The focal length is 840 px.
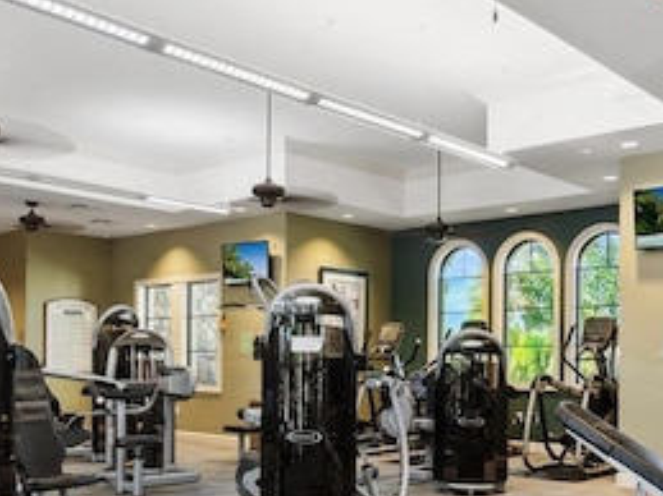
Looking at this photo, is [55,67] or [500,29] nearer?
[500,29]

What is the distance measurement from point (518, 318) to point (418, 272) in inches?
74.0

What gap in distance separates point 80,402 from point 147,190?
464cm

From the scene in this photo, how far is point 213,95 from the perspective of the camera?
347 inches

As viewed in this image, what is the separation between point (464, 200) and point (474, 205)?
0.17m

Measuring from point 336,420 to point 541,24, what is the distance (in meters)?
2.91

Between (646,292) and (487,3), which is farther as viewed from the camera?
(646,292)

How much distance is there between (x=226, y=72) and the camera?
20.0 feet

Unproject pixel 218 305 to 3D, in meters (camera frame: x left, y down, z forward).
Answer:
(1.67, 0.91, 12.78)

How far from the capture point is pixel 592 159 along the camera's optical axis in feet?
27.8

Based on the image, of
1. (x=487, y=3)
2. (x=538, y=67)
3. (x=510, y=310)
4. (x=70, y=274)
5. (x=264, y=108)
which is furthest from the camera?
(x=70, y=274)

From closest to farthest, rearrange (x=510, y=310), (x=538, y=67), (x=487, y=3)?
(x=487, y=3)
(x=538, y=67)
(x=510, y=310)

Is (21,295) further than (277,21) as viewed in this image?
Yes

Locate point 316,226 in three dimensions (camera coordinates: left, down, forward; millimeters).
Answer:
(195, -267, 12260)

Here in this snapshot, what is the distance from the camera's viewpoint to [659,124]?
707 centimetres

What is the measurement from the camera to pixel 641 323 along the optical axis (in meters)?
7.97

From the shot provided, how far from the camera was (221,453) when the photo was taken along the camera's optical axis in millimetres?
10532

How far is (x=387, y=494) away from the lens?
7001 mm

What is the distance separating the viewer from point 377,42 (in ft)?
23.6

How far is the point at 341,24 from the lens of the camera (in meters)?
6.84

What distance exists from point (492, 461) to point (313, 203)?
16.3 feet

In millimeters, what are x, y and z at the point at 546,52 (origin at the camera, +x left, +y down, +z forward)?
(-1821, -1610, 7252)

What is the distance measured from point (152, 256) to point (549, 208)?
655 cm
